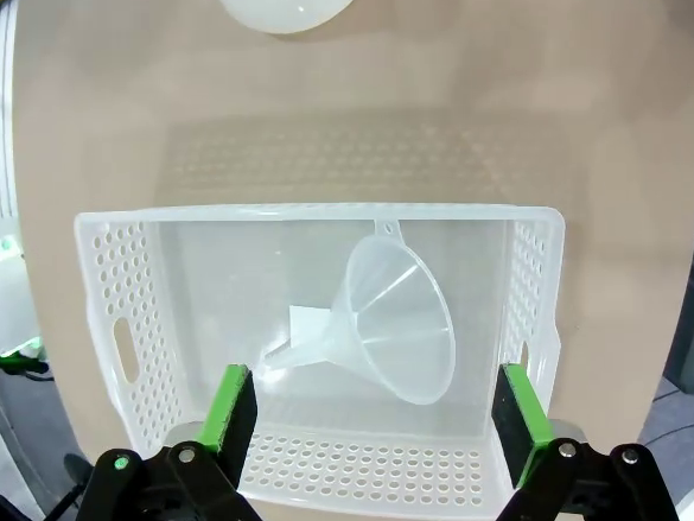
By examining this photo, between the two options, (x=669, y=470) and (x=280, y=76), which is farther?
(x=669, y=470)

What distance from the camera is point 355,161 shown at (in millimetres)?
271

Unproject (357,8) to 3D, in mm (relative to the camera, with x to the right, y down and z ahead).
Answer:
(6, -161, 242)

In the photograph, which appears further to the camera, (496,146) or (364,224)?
(364,224)

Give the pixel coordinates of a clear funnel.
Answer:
[394, 317]

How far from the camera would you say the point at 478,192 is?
0.856 ft

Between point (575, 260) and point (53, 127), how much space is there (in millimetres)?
438

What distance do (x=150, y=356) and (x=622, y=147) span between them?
14.79 inches

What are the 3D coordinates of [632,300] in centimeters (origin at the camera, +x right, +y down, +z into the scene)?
(20.5, 2.9, 25.8)

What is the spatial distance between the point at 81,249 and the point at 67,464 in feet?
7.265

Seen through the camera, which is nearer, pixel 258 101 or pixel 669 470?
pixel 258 101

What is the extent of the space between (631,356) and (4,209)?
81.4 cm

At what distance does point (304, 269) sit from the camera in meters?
0.299

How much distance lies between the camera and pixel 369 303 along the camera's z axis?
0.296 meters

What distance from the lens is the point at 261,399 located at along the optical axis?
0.339 metres

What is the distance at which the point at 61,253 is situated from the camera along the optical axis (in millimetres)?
342

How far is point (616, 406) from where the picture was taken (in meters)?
0.282

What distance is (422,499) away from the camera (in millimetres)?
266
